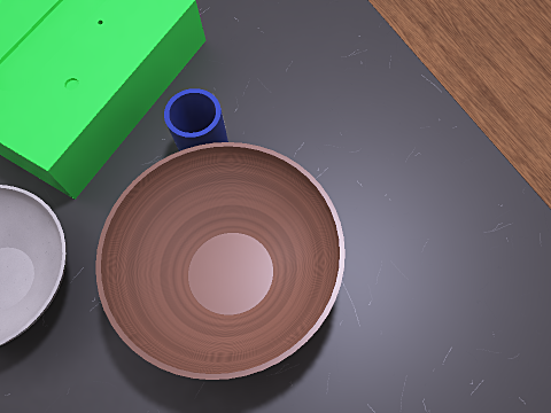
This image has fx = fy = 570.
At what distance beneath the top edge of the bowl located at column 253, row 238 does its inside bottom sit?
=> 5.9 cm
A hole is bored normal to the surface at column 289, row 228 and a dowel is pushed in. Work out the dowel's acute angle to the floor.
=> 51 degrees
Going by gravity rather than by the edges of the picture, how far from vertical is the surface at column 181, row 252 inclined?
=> 57 degrees
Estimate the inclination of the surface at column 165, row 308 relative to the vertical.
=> 52 degrees
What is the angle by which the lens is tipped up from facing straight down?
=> 23 degrees
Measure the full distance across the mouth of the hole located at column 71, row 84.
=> 1.2 cm
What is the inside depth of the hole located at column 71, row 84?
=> 0.3 cm
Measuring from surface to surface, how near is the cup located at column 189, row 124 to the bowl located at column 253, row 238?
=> 0.8 cm
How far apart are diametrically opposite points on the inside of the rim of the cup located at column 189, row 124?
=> 3.9 cm
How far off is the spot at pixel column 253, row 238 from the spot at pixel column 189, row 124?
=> 12.2 cm
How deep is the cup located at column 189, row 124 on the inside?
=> 5.9 cm
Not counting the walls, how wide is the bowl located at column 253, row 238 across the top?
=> 17.9 cm
